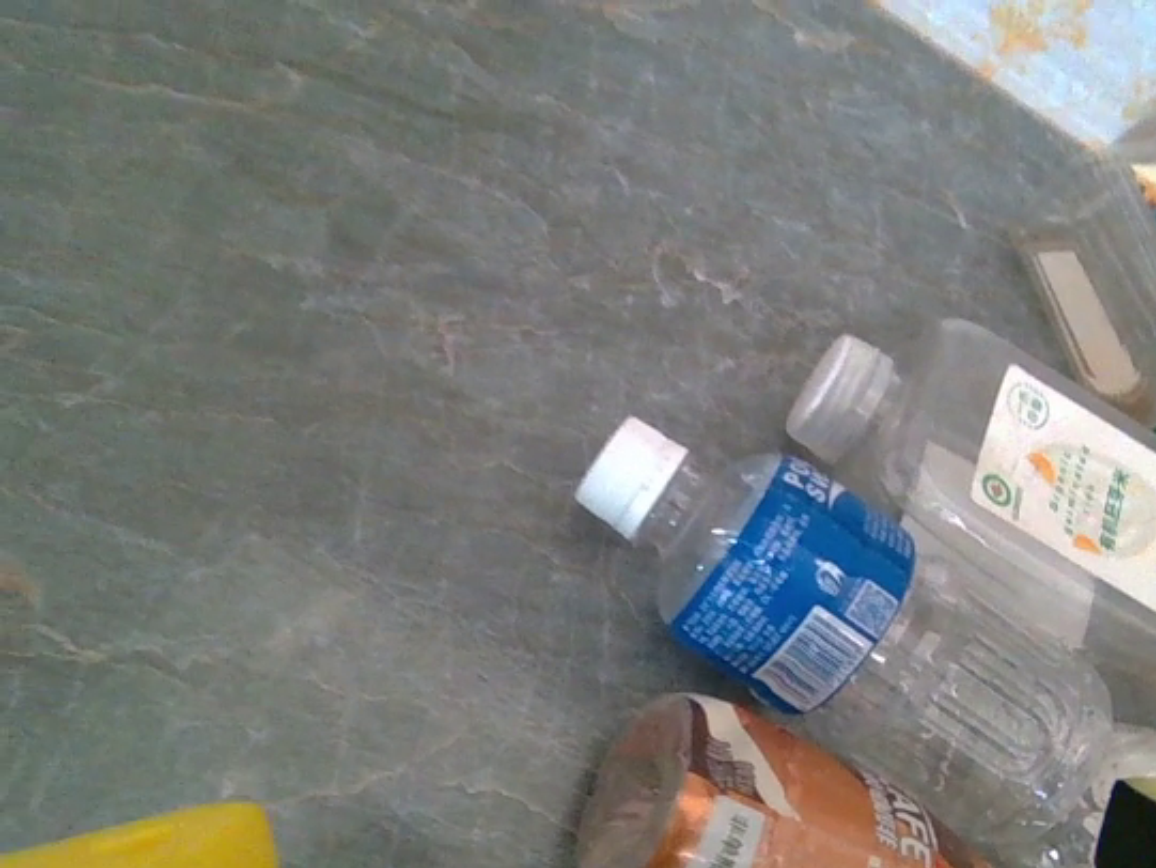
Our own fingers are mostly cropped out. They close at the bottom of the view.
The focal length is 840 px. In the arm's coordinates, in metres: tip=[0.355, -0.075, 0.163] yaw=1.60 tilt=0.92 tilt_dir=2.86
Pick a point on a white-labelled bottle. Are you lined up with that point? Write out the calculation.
White-labelled bottle: pixel (1048, 490)
Going straight down, the gripper lands at: (488, 857)
Error right in the picture ~ 0.162 m
Error up in the picture ~ 0.107 m
Picture right, in the arm's axes = (cos(yaw), sin(yaw)) = (cos(1.60), sin(1.60)) = (-0.029, 1.000)
Picture up, in the arm's axes = (-sin(yaw), cos(yaw)) = (-1.000, -0.029)
Move = error right * picture right + error up * picture up = 0.162 * (-0.029, 1.000) + 0.107 * (-1.000, -0.029) = (-0.112, 0.159) m
Target = tip + move = (0.355, -0.075) + (-0.112, 0.159) = (0.243, 0.084) m
Length of the move = sqrt((-0.112)**2 + 0.159**2) = 0.194 m
Lined up (within 0.02 m)? 0.194 >= 0.02, so no
